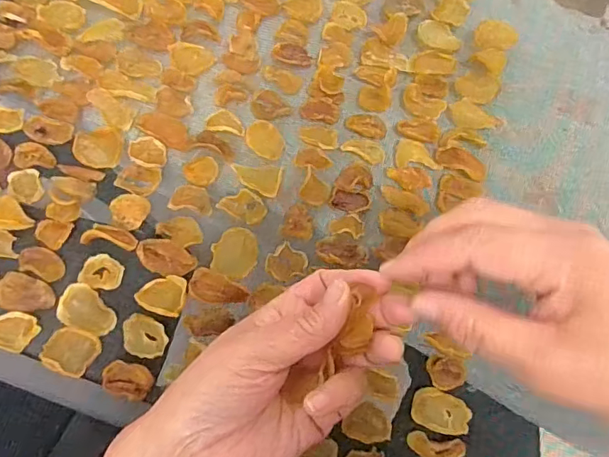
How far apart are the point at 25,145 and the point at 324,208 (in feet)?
0.716

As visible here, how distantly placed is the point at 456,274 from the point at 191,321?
18.0 cm

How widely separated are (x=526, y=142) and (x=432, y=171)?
0.079m

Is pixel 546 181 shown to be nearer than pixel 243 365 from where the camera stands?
No

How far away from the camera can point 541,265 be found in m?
0.193

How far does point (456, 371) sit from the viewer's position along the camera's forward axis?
31.0 cm

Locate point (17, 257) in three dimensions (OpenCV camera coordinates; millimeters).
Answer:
(-194, 19, 332)

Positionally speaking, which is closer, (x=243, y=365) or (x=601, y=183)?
(x=243, y=365)

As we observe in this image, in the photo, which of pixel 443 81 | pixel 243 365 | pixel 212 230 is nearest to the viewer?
pixel 243 365

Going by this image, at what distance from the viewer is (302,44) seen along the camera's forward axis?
38.4cm

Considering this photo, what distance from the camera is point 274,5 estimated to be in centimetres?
38.8

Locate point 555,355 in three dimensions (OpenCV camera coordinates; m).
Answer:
(0.100, 0.051, 0.195)

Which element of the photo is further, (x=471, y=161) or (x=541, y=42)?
(x=541, y=42)

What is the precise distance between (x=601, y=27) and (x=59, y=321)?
0.473 m

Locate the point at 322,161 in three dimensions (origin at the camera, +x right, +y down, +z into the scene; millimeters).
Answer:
(13, -48, 354)

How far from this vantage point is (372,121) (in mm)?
367

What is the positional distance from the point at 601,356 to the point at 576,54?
30.5 centimetres

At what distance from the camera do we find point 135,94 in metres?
0.370

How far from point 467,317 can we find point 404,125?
193 mm

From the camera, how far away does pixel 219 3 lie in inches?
15.45

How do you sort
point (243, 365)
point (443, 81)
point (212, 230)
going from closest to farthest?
point (243, 365), point (212, 230), point (443, 81)

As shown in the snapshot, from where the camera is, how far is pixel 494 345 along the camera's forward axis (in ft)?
0.677

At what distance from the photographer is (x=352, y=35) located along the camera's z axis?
38.8 centimetres
